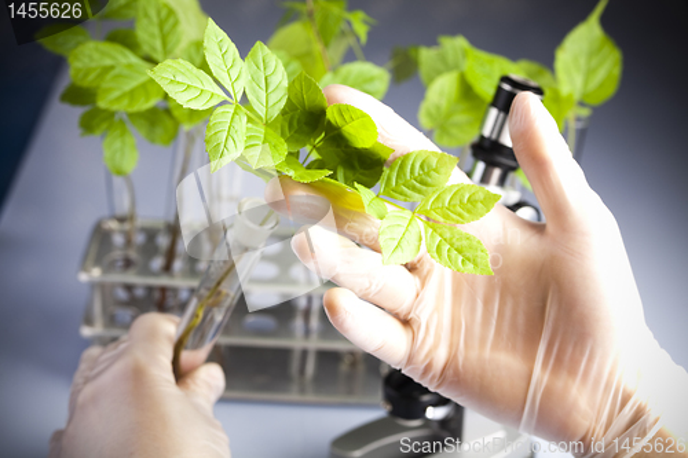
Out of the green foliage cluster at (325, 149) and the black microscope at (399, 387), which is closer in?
the green foliage cluster
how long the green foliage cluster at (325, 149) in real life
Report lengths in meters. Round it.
about 0.17 m
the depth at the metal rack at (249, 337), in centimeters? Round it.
about 62 cm
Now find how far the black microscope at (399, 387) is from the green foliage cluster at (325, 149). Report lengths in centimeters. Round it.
about 20 cm
